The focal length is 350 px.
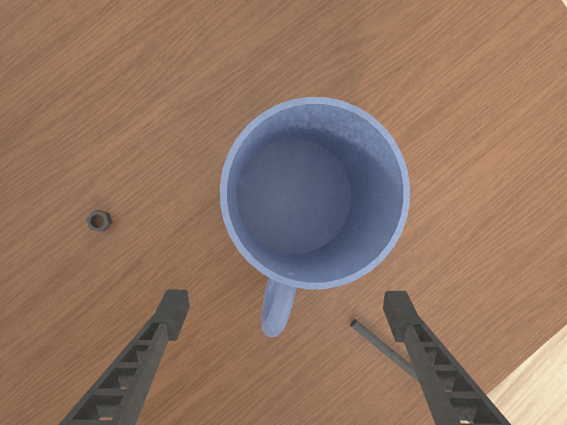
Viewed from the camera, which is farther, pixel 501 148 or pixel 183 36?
pixel 501 148

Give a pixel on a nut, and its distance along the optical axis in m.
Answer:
(92,220), 0.234 m

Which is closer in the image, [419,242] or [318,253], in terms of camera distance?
[318,253]

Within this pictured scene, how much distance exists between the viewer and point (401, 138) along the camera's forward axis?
25.3cm

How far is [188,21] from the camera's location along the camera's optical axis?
0.782ft

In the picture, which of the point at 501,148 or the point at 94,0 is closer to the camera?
the point at 94,0

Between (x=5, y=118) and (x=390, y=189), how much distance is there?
9.69 inches

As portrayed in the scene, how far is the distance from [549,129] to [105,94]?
1.041 ft

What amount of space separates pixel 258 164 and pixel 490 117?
0.566 ft

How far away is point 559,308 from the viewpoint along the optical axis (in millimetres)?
268

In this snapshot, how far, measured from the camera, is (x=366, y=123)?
0.528 ft

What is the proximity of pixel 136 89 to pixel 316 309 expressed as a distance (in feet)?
0.640

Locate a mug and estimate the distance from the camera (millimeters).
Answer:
(313,198), 245 millimeters

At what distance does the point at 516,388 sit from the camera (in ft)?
0.876

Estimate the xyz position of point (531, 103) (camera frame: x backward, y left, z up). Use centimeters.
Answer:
(-26.0, -18.2, 8.0)

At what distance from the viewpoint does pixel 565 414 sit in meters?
0.271

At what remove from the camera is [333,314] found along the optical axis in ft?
0.831

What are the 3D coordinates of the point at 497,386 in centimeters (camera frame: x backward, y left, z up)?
(-26.6, -16.1, -13.0)

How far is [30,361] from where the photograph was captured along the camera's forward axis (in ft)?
0.778
